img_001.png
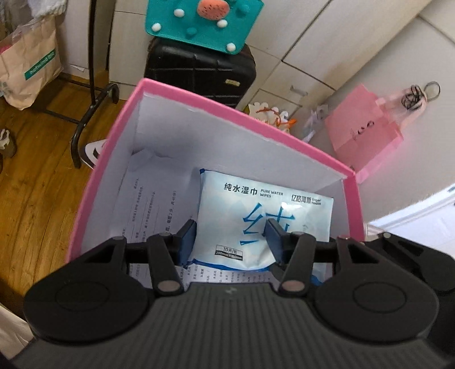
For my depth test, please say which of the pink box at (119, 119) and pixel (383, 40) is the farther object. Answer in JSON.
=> {"answer": "pixel (383, 40)"}
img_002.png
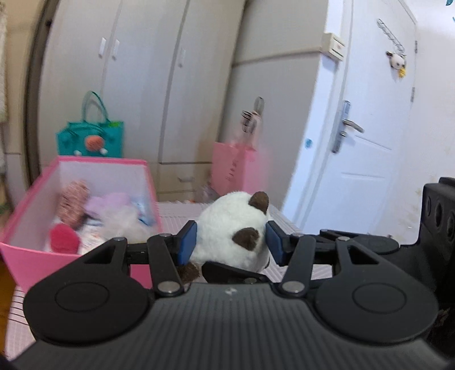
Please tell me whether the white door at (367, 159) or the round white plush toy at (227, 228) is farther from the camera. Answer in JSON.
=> {"answer": "white door"}
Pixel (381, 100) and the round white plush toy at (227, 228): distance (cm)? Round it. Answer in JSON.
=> {"answer_cm": 109}
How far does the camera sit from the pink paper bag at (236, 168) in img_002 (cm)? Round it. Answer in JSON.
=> {"answer_cm": 97}
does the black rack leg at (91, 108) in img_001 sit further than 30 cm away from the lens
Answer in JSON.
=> {"answer": true}
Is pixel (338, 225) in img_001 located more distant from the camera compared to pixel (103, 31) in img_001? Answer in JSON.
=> {"answer": false}
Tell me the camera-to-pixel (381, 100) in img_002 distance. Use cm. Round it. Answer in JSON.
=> {"answer_cm": 82}
